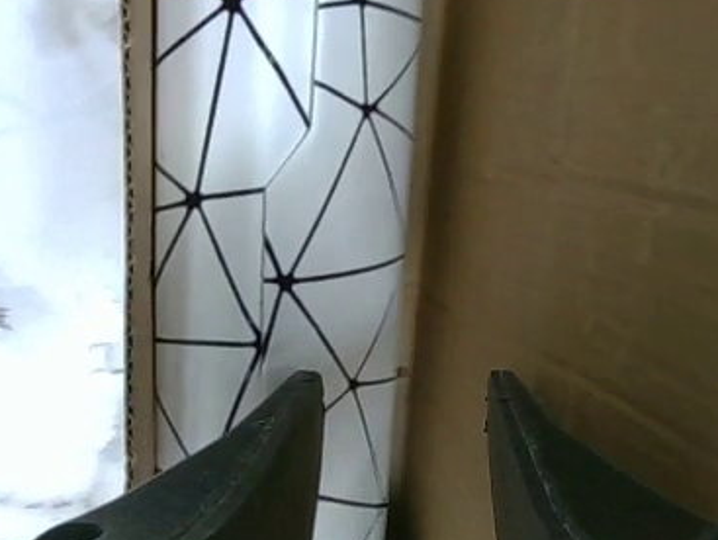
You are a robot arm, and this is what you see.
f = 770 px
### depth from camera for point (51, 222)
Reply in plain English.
Around 0.194 m.

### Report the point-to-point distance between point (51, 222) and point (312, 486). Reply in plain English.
Around 0.104 m, point to point.

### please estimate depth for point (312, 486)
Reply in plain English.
The depth is 0.131 m.

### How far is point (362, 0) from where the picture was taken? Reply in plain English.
0.139 m, roughly.

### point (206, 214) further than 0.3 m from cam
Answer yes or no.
No.

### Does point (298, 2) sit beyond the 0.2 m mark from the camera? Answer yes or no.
No.

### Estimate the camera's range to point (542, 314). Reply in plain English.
About 0.140 m from the camera.

